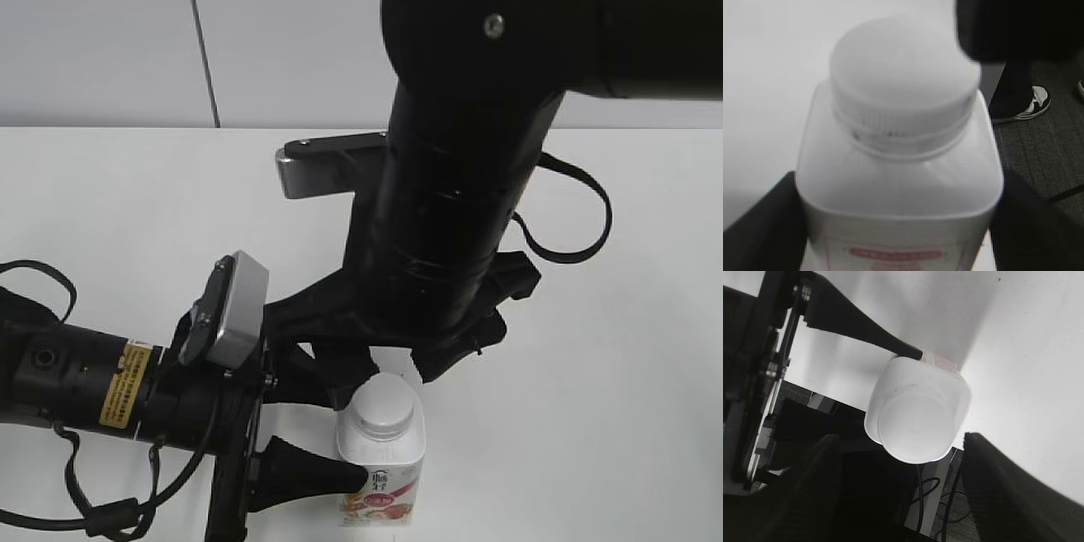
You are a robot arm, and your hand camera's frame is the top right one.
finger-to-cap near (x=904, y=83) gap (centimeters)	4
Cam view up-or-down from the gripper's centerline for the bottle near (x=899, y=187)	up
